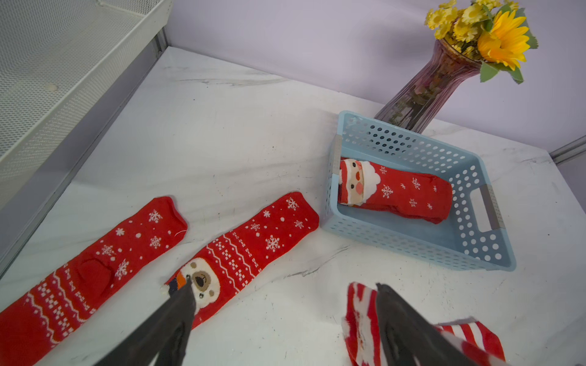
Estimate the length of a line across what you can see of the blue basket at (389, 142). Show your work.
Real size ≈ 30.1 cm
Edges: (328, 169), (502, 219)
Size in the image = √((502 − 328)² + (219 − 169)²) = 181 px
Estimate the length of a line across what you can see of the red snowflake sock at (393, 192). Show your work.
Real size ≈ 7.9 cm
Edges: (390, 211), (398, 170)
Size in the image = √((398 − 390)² + (211 − 170)²) = 42 px
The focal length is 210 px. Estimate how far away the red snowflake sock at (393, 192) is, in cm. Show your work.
Depth = focal length × real size / size in the image = 210 × 7.9 / 42 = 39.5 cm
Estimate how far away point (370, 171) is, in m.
0.38
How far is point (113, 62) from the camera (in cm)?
22.0
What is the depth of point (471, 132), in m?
0.59
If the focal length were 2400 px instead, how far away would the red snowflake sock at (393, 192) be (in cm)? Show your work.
Depth = focal length × real size / size in the image = 2400 × 7.9 / 42 = 451.4 cm
